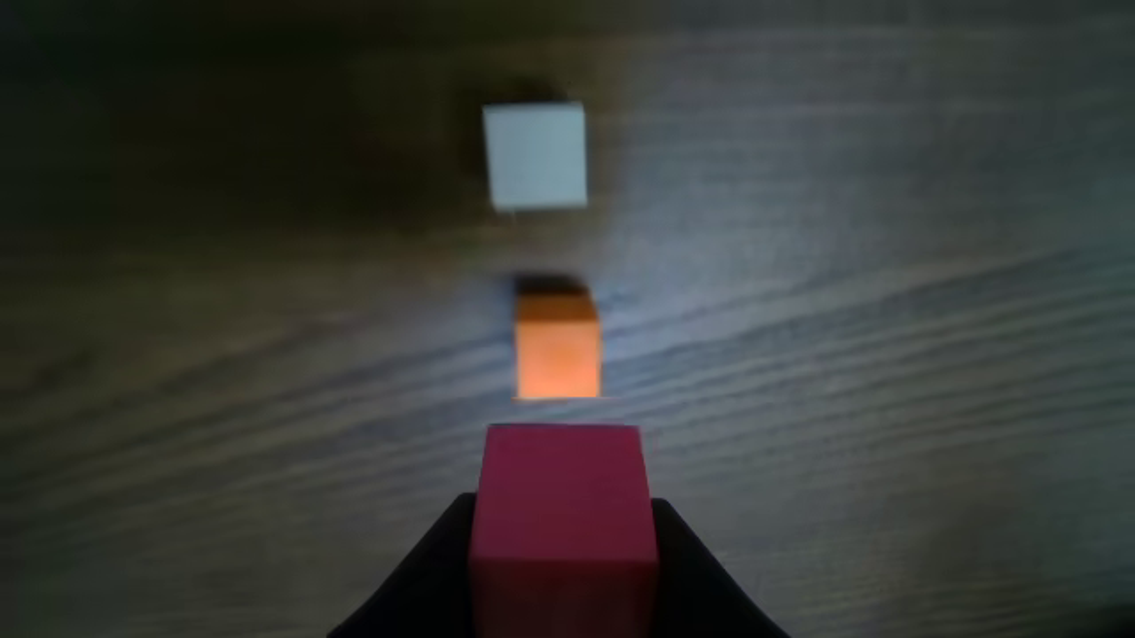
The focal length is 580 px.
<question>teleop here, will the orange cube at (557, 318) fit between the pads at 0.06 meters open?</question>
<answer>yep</answer>
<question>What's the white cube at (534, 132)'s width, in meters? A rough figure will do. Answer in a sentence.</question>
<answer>From the image, the width of the white cube at (534, 132) is estimated at 0.03 meters.</answer>
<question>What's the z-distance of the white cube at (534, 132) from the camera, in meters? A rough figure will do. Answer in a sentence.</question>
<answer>By my estimate, the white cube at (534, 132) is 0.16 meters from the camera.</answer>
